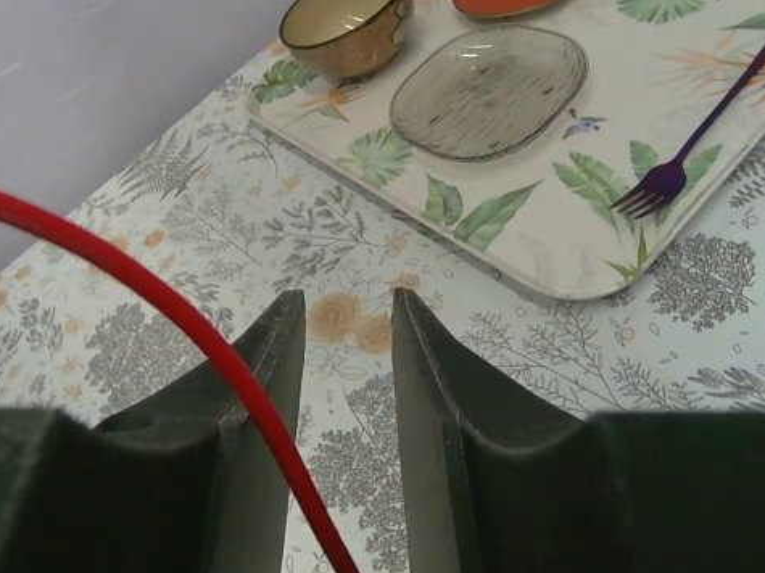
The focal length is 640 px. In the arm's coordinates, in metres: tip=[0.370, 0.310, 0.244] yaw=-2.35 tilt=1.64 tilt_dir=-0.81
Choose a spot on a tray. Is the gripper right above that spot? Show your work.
Tray: pixel (669, 28)
Going straight down, the gripper lands at: (543, 571)
Offset right in the picture ≈ 0.173 m
Offset up in the picture ≈ 0.350 m
Picture right, in the arm's axes = (cos(yaw), sin(yaw)) = (cos(-2.35), sin(-2.35)) = (-0.703, -0.711)
Picture up, in the arm's axes = (-sin(yaw), cos(yaw)) = (0.711, -0.703)
Move = offset right · picture right + offset up · picture up = 0.173 · (-0.703, -0.711) + 0.350 · (0.711, -0.703) = (0.127, -0.369) m
Target = tip + move = (0.370, 0.310) + (0.127, -0.369) = (0.497, -0.059) m
Length of the move = √(0.127² + (-0.369)²) = 0.390 m
Lined up (within 0.02 m)? 0.390 ≥ 0.02, so no
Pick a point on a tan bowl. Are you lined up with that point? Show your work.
Tan bowl: pixel (340, 39)
Going straight down, the gripper lands at: (543, 571)
Offset right in the picture ≈ -0.072 m
Offset up in the picture ≈ 0.393 m
Picture right, in the arm's axes = (cos(yaw), sin(yaw)) = (cos(-2.35), sin(-2.35)) = (-0.703, -0.711)
Picture up, in the arm's axes = (-sin(yaw), cos(yaw)) = (0.711, -0.703)
Move = offset right · picture right + offset up · picture up = -0.072 · (-0.703, -0.711) + 0.393 · (0.711, -0.703) = (0.330, -0.225) m
Target = tip + move = (0.370, 0.310) + (0.330, -0.225) = (0.700, 0.085) m
Length of the move = √(0.330² + (-0.225)²) = 0.399 m
Lined up (within 0.02 m)? 0.399 ≥ 0.02, so no
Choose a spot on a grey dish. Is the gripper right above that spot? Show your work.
Grey dish: pixel (498, 84)
Going straight down, the gripper lands at: (543, 571)
Offset right in the picture ≈ 0.040 m, ignoring height (the point only appears left of the landing spot because of the viewpoint)
Offset up in the picture ≈ 0.348 m
Picture right, in the arm's axes = (cos(yaw), sin(yaw)) = (cos(-2.35), sin(-2.35)) = (-0.703, -0.711)
Picture up, in the arm's axes = (-sin(yaw), cos(yaw)) = (0.711, -0.703)
Move = offset right · picture right + offset up · picture up = 0.040 · (-0.703, -0.711) + 0.348 · (0.711, -0.703) = (0.219, -0.273) m
Target = tip + move = (0.370, 0.310) + (0.219, -0.273) = (0.589, 0.037) m
Length of the move = √(0.219² + (-0.273)²) = 0.350 m
Lined up (within 0.02 m)? 0.350 ≥ 0.02, so no
